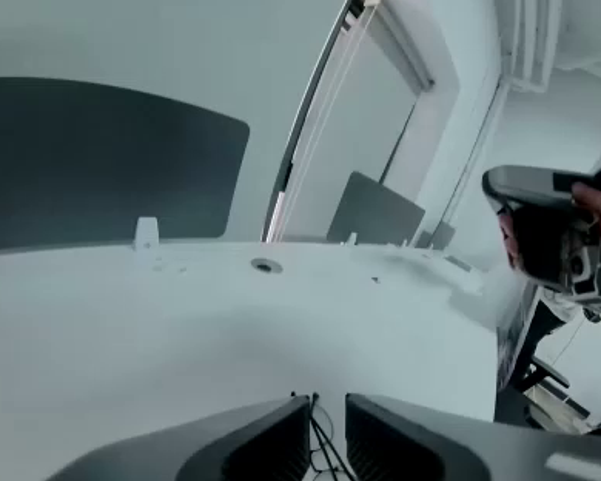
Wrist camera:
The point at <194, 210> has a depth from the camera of 443 millimetres.
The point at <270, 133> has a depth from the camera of 707 millimetres.
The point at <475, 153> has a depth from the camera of 1784 millimetres.
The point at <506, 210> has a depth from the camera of 164 millimetres.
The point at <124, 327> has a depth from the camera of 229 millimetres.
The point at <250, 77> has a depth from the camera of 581 millimetres.
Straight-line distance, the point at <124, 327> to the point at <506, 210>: 415 millimetres.
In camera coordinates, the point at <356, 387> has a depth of 250 millimetres.
